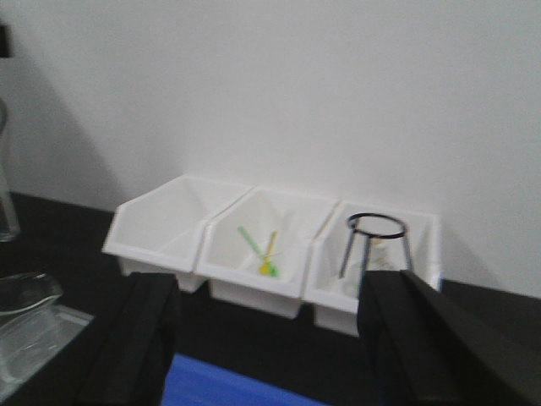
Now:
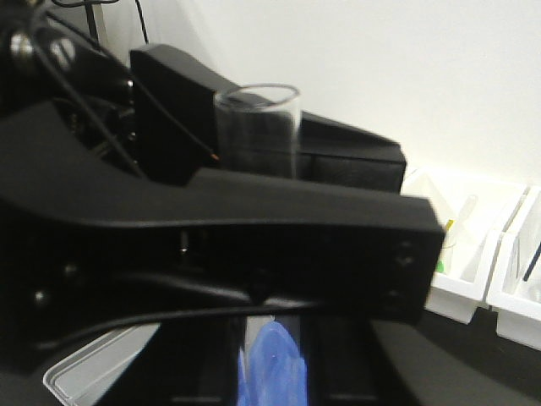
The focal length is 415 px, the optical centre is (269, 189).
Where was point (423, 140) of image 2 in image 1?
[260, 160]
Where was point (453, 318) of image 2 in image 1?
[282, 315]
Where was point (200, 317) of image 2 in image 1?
on the gripper
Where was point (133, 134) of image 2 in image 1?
out of view
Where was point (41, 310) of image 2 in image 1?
out of view
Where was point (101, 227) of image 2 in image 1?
out of view
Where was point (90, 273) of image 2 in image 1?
out of view
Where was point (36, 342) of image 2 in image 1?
out of view
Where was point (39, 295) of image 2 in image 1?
out of view
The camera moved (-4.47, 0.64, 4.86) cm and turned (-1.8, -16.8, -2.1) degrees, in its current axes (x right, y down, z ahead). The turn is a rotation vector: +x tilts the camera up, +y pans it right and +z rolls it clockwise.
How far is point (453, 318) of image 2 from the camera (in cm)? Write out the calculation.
Match in image 1: (282, 315)
Lens distortion: small
Corrected for the turn = (282, 315) rotated by (1.8, 16.8, 2.1) degrees = (403, 310)
Shift in x = 403 − 453 = -50 px
Pixels from centre = 403 − 269 = 134 px
Depth = (focal length × move right − pixels from centre × move ahead) ÷ shift = (415 × (-4.47) − 134 × 4.86) ÷ (-50) = (-1855.05 − 651.24) ÷ (-50) = -2506.29 ÷ (-50) = 50.1 cm
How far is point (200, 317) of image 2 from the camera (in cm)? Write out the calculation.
Match in image 1: it moves with the camera, so can't triangulate
Depth by eye ≈ 7.3 cm
